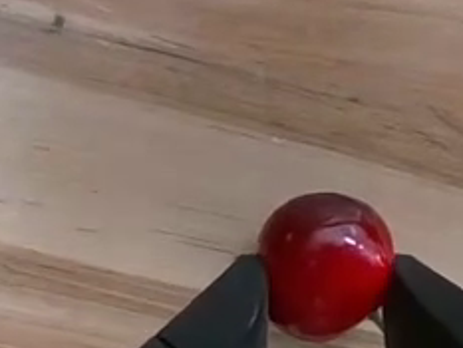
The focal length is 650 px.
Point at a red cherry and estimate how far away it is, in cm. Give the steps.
Position in the image: (326, 251)
Edge pixels: (318, 194), (339, 334)
Apparent size = √((339 − 318)² + (334 − 194)²) = 142 px
Real size ≈ 2.2 cm
Distance = focal length × real size ÷ apparent size = 650 × 2.2 ÷ 142 = 10.1 cm
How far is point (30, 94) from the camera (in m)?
0.11
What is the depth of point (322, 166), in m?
0.12
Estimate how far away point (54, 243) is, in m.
0.12
